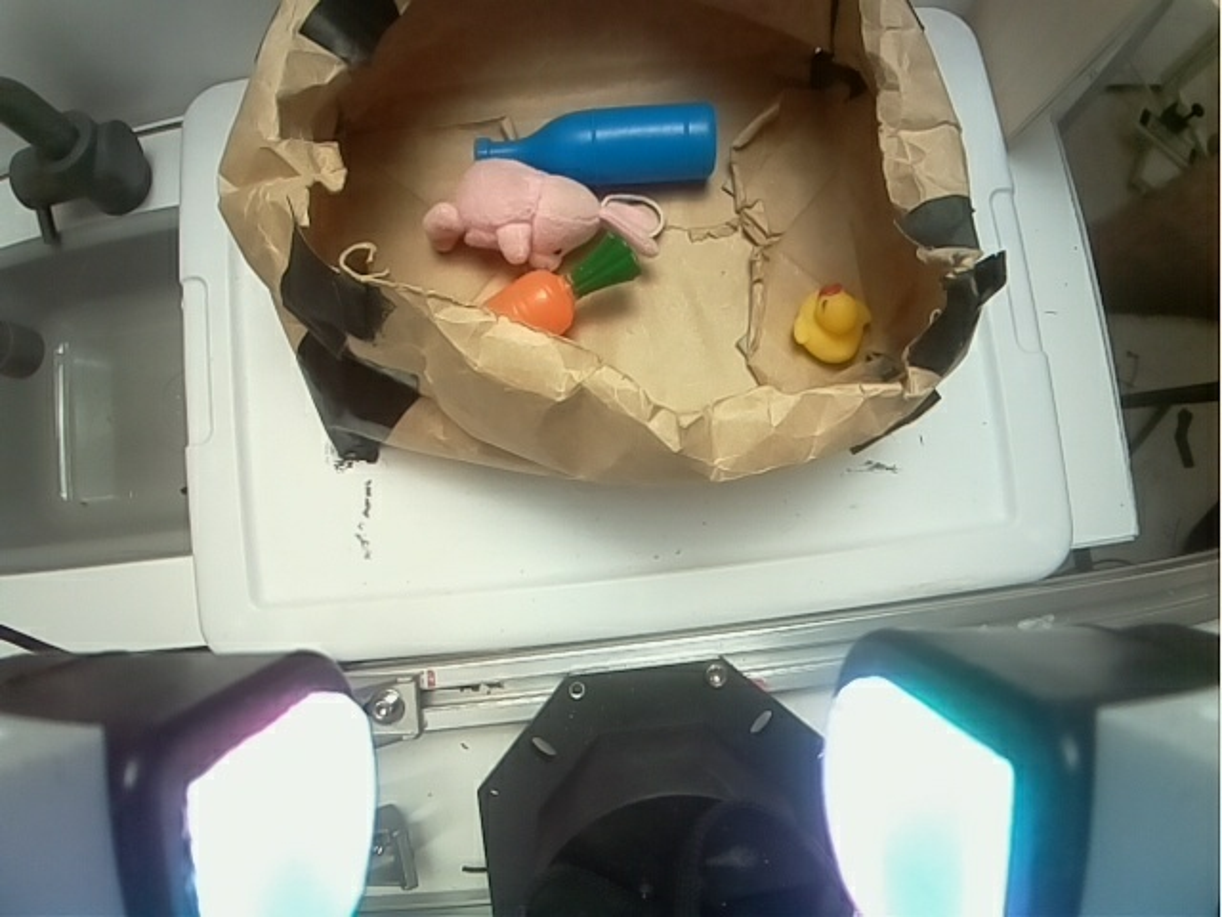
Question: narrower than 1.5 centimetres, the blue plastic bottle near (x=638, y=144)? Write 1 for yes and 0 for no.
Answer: 0

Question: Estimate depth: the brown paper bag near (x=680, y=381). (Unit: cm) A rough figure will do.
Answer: about 30 centimetres

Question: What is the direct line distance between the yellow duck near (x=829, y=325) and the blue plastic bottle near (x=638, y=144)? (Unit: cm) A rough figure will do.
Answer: about 12 centimetres

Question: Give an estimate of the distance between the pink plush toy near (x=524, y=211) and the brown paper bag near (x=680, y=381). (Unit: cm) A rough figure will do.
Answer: about 10 centimetres

